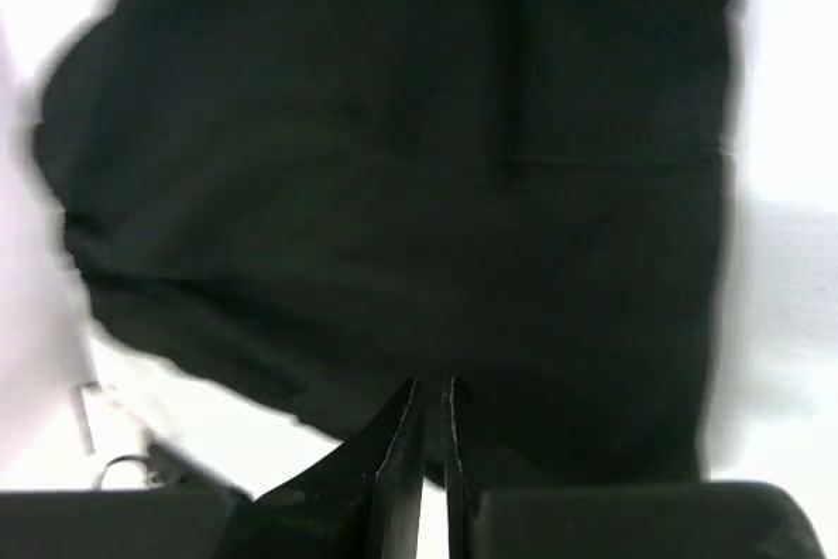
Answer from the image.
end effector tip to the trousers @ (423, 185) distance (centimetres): 9.9
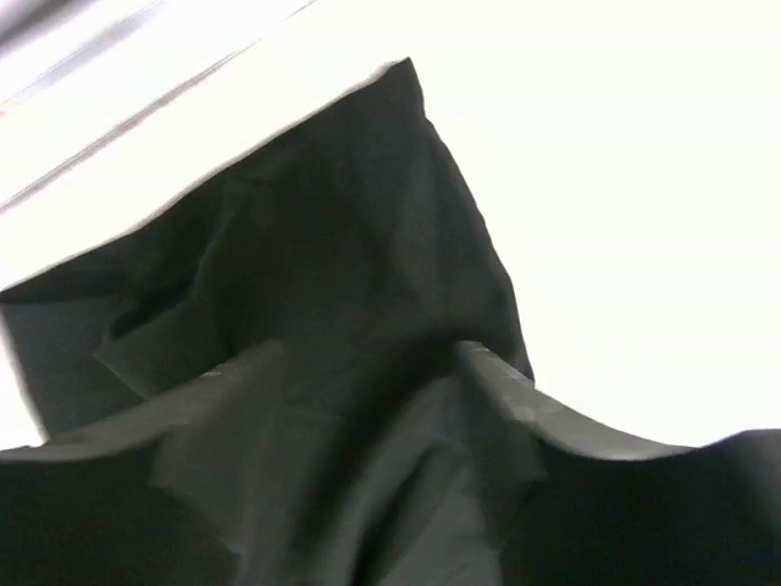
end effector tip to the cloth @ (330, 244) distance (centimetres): 4.5
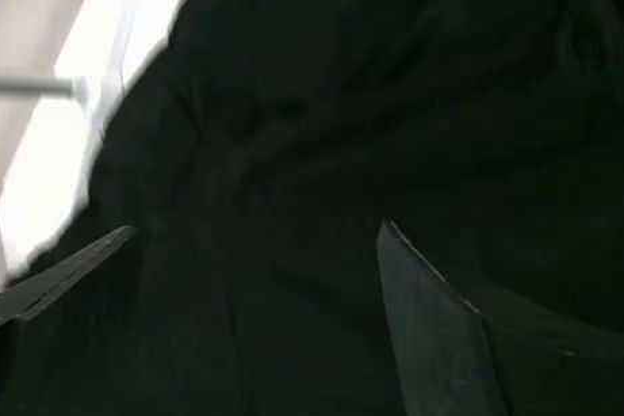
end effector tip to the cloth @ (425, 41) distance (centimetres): 14.0
